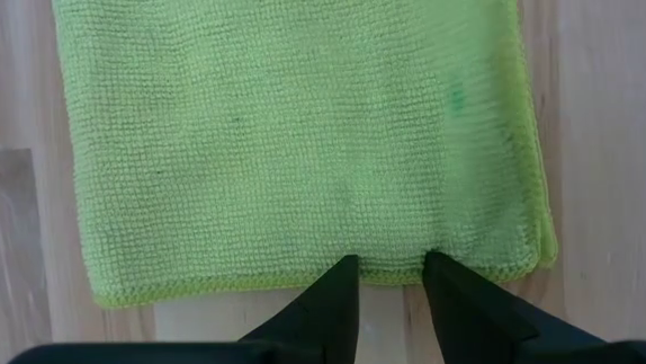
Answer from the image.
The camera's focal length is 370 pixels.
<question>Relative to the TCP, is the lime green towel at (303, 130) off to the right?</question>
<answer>nope</answer>
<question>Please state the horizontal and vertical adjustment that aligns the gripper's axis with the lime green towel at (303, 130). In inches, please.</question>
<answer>1.0 left, 1.6 up</answer>
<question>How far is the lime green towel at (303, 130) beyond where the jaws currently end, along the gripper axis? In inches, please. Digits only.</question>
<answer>0.4</answer>
